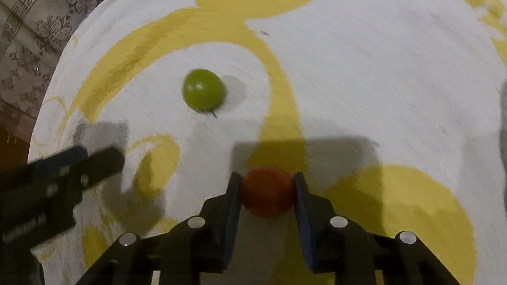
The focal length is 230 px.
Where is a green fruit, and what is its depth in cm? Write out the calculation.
Location: (202, 86)
Opposite edges: (203, 69), (203, 111)
Apparent span = 111 − 69 = 42 px
True span ≈ 2.7 cm
Distance from the camera = focal length × true span / apparent span = 230 × 2.7 / 42 = 14.8 cm
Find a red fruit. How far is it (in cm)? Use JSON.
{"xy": [266, 190], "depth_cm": 10.4}
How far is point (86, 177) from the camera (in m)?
0.106
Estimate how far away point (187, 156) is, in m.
0.144
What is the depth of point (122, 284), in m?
0.042
